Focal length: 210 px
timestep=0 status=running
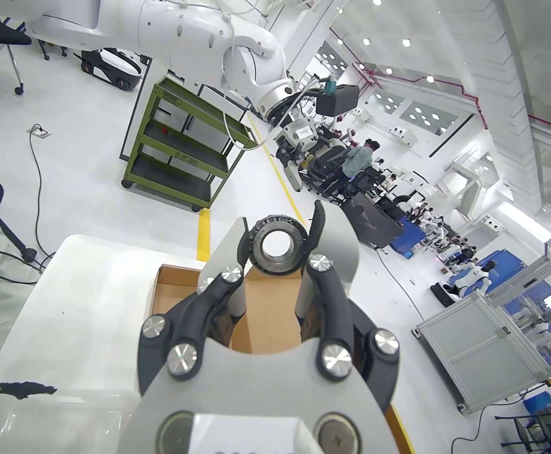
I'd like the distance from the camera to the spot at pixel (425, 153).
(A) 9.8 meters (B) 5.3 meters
B
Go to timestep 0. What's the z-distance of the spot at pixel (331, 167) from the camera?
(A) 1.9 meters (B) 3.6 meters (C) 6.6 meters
B
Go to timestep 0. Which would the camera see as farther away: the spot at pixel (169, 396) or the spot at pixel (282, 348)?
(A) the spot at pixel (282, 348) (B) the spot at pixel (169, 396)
A
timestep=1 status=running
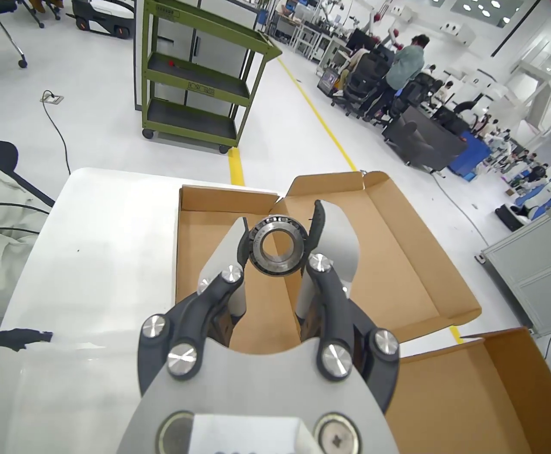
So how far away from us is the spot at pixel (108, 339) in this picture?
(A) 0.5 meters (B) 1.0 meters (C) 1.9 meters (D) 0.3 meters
D
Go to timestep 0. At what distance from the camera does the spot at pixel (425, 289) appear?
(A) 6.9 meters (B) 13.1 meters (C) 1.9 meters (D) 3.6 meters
D
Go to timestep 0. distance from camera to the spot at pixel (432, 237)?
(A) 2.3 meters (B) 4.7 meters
B
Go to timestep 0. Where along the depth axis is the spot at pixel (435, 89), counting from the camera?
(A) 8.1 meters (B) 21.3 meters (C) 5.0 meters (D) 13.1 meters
C
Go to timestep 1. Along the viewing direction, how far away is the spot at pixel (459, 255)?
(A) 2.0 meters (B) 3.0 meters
A
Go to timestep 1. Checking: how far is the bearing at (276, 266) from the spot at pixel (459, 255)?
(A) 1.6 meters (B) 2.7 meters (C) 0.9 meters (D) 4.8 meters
B
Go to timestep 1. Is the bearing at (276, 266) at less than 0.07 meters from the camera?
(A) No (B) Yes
A
